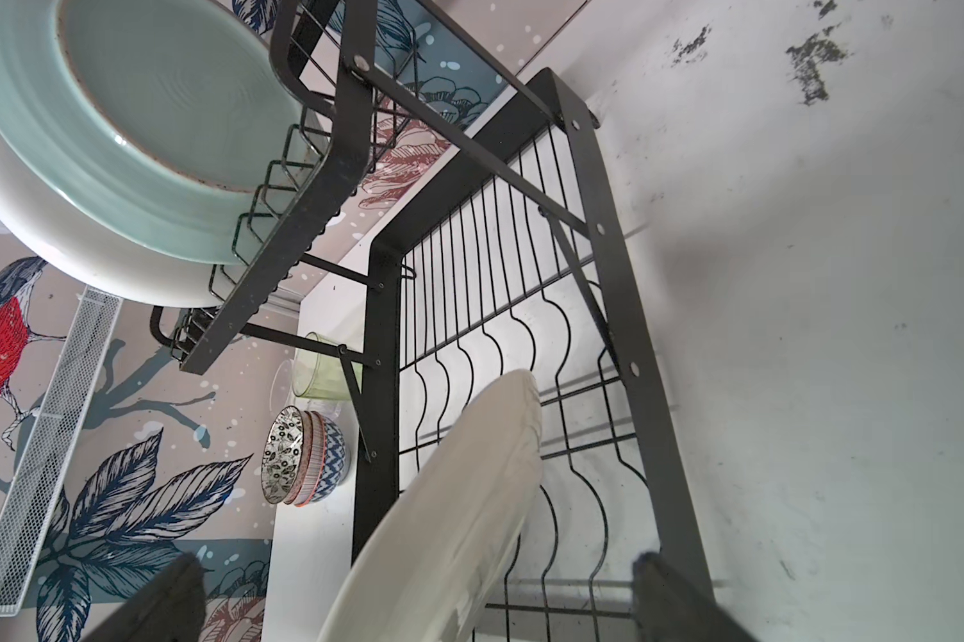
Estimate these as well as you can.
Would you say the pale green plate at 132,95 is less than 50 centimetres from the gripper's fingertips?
Yes.

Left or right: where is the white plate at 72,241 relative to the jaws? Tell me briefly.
Pretty sure it's left.

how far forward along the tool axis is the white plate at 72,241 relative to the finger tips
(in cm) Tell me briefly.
Close to 17.1 centimetres.

